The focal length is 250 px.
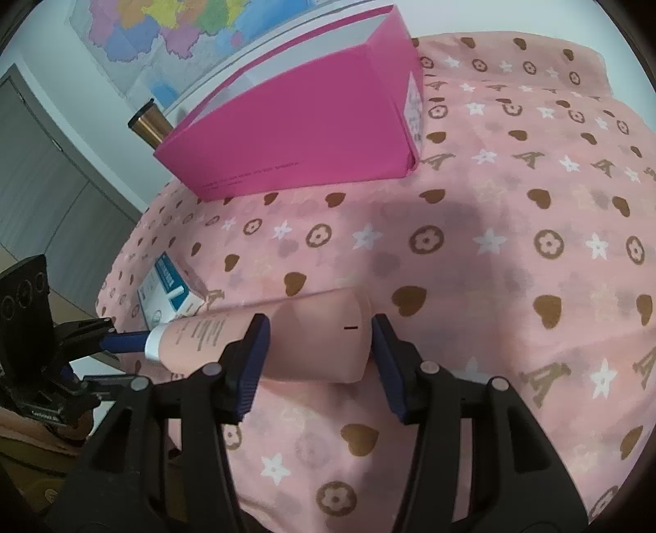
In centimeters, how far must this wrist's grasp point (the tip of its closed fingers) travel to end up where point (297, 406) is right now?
4.6

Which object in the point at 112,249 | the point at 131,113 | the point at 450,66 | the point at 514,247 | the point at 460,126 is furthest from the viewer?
the point at 112,249

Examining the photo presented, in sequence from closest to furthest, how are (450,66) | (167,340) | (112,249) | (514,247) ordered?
(514,247)
(167,340)
(450,66)
(112,249)

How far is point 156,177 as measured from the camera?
945 millimetres

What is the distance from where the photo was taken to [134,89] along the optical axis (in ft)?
1.526

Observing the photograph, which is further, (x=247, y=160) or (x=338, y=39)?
(x=338, y=39)

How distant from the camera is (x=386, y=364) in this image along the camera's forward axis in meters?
0.087

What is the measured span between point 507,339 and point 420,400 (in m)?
0.060

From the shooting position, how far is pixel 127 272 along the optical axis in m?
0.349

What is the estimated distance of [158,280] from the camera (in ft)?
0.767

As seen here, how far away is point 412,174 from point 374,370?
0.139 metres

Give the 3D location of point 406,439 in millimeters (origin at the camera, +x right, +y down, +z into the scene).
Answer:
(39, 80, 85)

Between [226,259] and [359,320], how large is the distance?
152 millimetres

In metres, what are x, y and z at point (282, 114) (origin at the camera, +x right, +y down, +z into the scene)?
(-0.025, -0.101, 0.157)

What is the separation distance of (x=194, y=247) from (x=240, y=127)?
15.0 centimetres

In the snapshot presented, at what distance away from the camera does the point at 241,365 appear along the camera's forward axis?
78mm

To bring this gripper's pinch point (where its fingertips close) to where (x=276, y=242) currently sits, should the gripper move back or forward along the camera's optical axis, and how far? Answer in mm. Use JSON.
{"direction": "forward", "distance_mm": 73}

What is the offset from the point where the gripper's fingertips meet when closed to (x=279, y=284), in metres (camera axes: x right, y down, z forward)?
(-0.028, -0.017, 0.046)

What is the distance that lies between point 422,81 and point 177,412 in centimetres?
35.7

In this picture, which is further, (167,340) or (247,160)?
(247,160)

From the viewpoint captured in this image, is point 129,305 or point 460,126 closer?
point 460,126

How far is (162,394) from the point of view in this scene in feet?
0.210

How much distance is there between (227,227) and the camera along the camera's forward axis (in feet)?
0.830

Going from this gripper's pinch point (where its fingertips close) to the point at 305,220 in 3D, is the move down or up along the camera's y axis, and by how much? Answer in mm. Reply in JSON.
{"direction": "up", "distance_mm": 66}

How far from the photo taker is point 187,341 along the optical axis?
13.7 cm

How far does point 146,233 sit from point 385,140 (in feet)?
1.450

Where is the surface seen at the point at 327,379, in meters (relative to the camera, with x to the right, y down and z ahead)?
(0.004, 0.057, 0.108)
